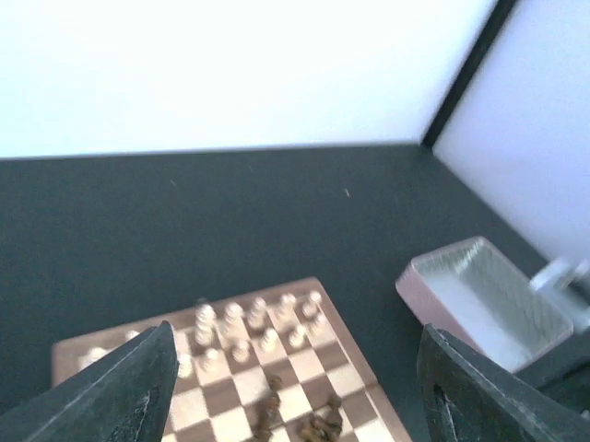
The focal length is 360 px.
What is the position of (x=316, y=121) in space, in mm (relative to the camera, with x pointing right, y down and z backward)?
(42, -212, -748)

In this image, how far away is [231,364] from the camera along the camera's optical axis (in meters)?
0.36

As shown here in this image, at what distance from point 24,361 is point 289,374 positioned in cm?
25.2

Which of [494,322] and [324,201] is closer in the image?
[494,322]

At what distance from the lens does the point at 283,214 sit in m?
0.57

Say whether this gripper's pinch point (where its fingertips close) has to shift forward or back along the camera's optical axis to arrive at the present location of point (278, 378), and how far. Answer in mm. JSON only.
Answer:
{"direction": "forward", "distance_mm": 254}

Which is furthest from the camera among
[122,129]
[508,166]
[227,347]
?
[508,166]

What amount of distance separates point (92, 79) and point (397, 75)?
0.56 m

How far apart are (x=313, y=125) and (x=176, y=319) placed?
0.51 meters

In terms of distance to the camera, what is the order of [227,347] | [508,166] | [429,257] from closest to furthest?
[227,347] < [429,257] < [508,166]

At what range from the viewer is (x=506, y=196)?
30.25 inches

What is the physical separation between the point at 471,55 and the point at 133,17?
2.205ft

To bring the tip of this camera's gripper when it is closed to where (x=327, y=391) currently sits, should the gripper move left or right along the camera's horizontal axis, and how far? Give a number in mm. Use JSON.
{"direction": "right", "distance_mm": 31}

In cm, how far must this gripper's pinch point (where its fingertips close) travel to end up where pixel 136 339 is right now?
4.0

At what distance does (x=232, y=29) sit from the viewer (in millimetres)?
549

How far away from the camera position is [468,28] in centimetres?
73.1

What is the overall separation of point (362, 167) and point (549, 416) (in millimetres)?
706

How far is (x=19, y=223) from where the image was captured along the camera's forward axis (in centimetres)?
44.6

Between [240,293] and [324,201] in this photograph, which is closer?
[240,293]

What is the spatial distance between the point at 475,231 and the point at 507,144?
230 millimetres

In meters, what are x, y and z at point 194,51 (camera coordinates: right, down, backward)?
(-0.157, -0.264, -0.550)

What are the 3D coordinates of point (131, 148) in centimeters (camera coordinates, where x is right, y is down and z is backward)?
(-28.7, -13.0, -62.4)

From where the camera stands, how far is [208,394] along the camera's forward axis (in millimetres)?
333

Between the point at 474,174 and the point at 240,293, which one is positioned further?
the point at 474,174

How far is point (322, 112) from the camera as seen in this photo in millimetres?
738

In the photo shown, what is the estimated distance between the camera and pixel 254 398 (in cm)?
33.9

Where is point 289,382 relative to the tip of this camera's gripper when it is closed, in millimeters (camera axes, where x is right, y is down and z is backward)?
(-7, 126, -262)
